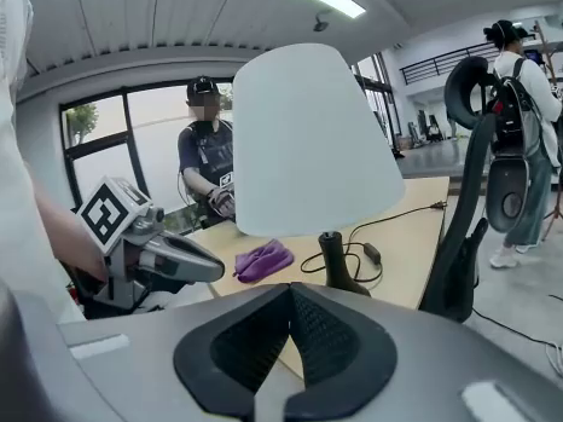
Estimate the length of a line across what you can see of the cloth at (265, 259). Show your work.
Actual size ≈ 14.5 cm
Endpoints: (235, 273), (289, 250)
Size in the image = √((289 − 235)² + (273 − 250)²) = 59 px
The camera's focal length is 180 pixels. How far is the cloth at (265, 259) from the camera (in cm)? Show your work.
Depth = focal length × actual size / size in the image = 180 × 14.5 / 59 = 44.2 cm
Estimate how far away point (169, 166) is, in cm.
218.5
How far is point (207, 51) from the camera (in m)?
2.02
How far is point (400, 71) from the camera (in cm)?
508.1
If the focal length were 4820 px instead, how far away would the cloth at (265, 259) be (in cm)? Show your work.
Depth = focal length × actual size / size in the image = 4820 × 14.5 / 59 = 1184.6 cm
